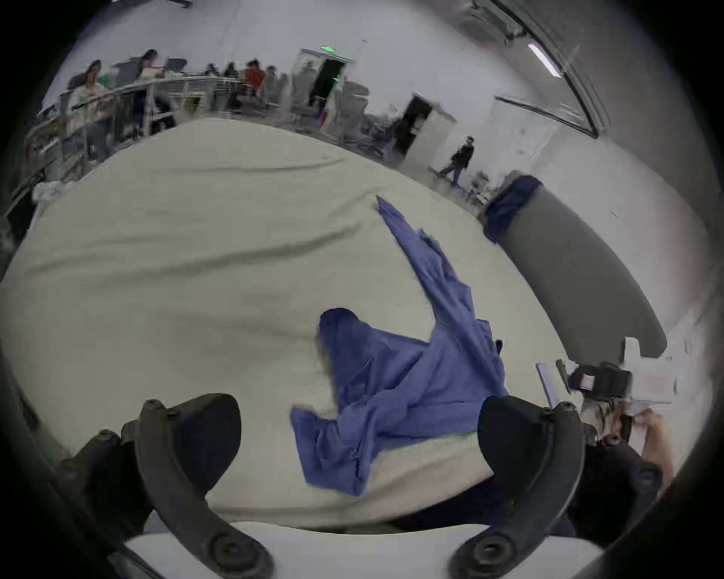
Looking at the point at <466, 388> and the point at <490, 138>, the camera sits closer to the point at <466, 388>.
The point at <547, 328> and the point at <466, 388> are 81cm apart.
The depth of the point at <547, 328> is 76cm.
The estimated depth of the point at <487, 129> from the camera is 519cm.
